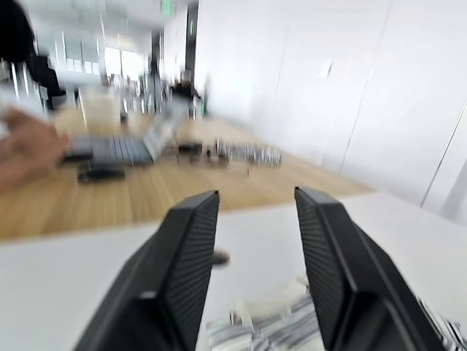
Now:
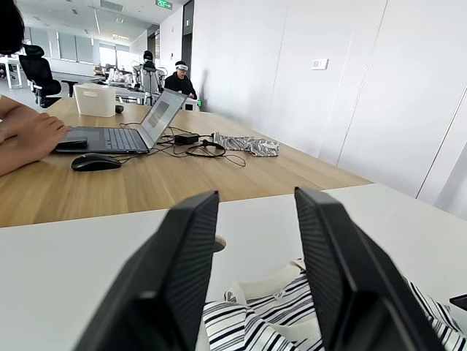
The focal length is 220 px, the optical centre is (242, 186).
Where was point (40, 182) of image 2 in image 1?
[46, 195]
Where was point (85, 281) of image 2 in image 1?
[91, 301]
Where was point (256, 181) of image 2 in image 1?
[260, 191]
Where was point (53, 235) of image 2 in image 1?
[59, 252]
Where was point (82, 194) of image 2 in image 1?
[87, 207]
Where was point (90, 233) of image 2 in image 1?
[95, 249]
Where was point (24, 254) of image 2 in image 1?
[30, 271]
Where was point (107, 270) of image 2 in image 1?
hidden
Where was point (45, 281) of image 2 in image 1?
[51, 301]
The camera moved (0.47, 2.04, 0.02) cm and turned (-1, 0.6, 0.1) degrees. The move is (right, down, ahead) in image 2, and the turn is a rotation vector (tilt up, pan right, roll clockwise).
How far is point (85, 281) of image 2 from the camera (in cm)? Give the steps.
In image 1: (91, 301)
Lens distortion: small
Without the rotation = (91, 301) rotated by (1, -0.6, -0.1) degrees = (89, 297)
Disparity in y = 297 - 281 = 16 px
Pixels from centre = 297 - 186 = 111 px
Depth = (focal length · move down - pixels from centre · move ahead) / disparity = (220 · 2.04 - 111 · 0.02) / 16 = (448.8 - 2.22) / 16 = 446.58 / 16 = 27.9 cm
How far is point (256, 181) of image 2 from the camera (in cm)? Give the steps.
In image 1: (260, 191)
Lens distortion: small
Without the rotation = (260, 191) rotated by (1, -0.6, -0.1) degrees = (258, 187)
Disparity in y = 187 - 181 = 6 px, too small to triangulate
Depth by eye ≈ 69.0 cm
